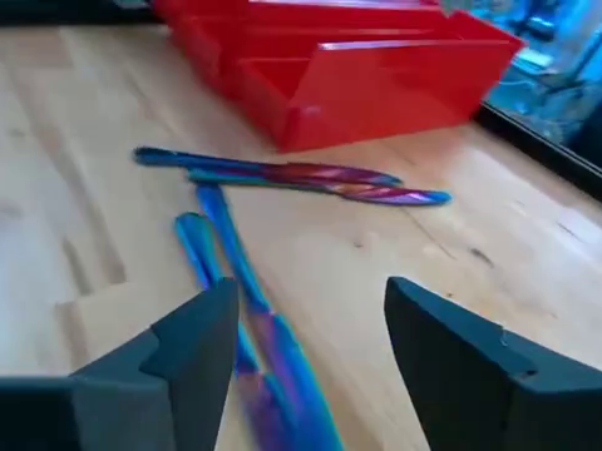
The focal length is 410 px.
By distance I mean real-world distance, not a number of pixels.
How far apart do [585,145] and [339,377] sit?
276.6 cm

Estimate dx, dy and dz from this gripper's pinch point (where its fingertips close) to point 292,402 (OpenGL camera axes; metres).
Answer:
(-0.009, -0.072, -0.097)

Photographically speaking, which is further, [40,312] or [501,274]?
[501,274]

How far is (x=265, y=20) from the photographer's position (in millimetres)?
371

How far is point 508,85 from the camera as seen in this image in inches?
120.39

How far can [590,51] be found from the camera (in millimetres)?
3036

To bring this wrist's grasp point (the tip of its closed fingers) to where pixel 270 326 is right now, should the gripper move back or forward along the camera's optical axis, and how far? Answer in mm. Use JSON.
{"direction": "forward", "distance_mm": 126}

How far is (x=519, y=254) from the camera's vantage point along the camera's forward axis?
0.337 metres

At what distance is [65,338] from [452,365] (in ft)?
0.648

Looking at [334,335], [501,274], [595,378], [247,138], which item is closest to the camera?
[595,378]

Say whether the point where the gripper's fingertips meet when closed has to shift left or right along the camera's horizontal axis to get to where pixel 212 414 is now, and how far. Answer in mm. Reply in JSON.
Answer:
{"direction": "left", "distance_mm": 22}

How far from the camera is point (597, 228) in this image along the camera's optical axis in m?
0.395

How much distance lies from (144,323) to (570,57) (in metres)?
4.164

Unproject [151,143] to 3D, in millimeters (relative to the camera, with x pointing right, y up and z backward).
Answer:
(-126, 69, -334)

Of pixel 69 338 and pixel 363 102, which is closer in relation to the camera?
pixel 69 338

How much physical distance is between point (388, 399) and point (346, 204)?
6.22 inches

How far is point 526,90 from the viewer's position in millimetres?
3047

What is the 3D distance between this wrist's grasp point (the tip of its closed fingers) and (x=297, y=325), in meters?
0.137

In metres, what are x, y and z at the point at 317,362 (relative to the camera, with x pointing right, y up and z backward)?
(0.009, -0.076, -0.226)

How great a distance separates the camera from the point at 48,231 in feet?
0.808

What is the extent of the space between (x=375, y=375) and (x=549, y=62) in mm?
3920

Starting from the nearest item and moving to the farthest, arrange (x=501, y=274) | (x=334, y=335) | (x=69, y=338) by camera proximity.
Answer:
(x=69, y=338)
(x=334, y=335)
(x=501, y=274)

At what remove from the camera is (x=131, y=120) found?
1.154 feet

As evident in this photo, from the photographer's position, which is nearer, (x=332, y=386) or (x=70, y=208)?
(x=332, y=386)

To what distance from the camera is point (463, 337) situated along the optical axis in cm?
7.2

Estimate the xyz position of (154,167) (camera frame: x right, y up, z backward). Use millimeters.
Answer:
(-115, 46, -313)

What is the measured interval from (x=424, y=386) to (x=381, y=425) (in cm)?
14.2
